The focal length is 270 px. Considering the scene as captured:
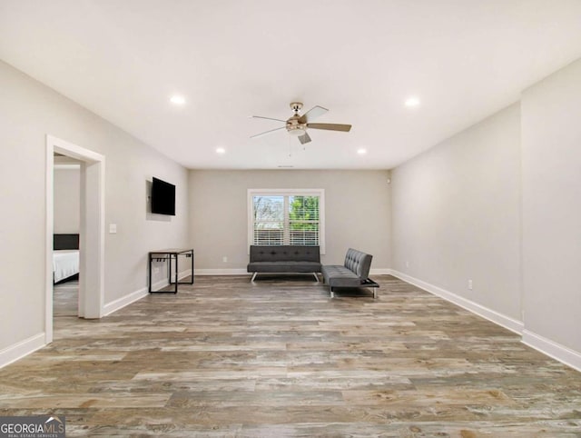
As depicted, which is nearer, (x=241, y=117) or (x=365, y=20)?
(x=365, y=20)

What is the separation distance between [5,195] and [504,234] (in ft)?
16.8

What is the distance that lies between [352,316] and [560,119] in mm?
2917

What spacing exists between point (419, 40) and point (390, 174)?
16.1 ft

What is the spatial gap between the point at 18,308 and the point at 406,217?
6.09 m

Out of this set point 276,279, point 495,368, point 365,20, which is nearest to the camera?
point 365,20

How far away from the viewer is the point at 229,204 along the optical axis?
674cm

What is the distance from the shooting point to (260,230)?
682 cm

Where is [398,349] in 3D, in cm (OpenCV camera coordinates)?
(104, 125, 260)

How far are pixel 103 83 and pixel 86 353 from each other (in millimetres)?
2594

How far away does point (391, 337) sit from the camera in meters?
2.87

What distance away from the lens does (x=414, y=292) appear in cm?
485

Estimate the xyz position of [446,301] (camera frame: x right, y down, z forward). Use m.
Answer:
(2.45, 1.29, 4.25)

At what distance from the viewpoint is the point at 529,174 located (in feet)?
8.79

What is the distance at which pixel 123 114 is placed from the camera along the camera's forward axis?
341 centimetres

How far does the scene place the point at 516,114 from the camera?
308cm

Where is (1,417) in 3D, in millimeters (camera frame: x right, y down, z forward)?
(-1795, 1232, 1678)

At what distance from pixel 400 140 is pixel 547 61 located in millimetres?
2191

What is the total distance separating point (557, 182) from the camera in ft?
7.86

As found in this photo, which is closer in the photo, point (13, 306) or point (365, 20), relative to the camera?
point (365, 20)

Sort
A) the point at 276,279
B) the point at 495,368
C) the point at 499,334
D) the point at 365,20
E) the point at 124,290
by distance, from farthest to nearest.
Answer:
the point at 276,279 > the point at 124,290 > the point at 499,334 > the point at 495,368 > the point at 365,20

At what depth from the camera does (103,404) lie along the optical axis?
1.79m

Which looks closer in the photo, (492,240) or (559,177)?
(559,177)
